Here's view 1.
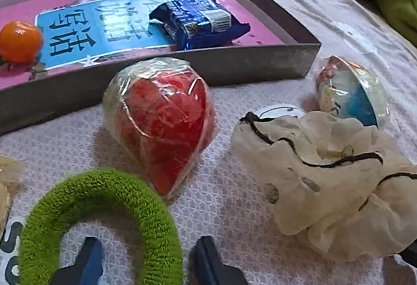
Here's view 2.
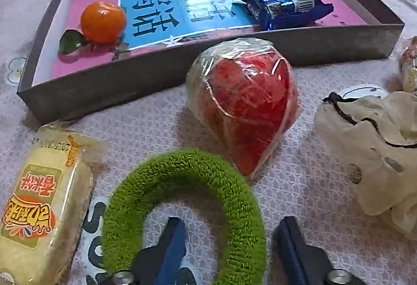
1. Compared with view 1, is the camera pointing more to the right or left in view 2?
left
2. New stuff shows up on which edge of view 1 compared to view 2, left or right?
right
